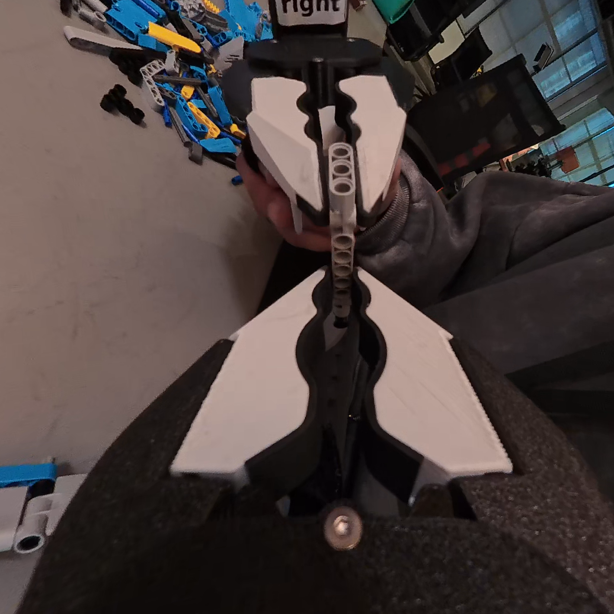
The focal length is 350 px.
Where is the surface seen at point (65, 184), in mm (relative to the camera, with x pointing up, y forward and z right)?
(71, 219, -136)

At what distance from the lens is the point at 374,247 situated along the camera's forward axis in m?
0.306

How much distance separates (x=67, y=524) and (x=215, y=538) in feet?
0.087

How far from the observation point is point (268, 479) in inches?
2.68

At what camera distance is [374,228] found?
0.288m

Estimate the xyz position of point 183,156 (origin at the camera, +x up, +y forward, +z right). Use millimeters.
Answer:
(120, 289, -94)

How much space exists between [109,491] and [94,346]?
0.501ft

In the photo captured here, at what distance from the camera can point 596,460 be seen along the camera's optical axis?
186mm

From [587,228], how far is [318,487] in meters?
0.308

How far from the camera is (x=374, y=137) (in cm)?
12.8

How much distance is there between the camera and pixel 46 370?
0.181 m

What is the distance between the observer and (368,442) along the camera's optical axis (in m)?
0.076

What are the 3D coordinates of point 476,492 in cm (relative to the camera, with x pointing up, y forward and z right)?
(-3.2, 5.7, 3.0)

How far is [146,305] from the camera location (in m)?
0.224

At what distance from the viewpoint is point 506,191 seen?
36.7cm
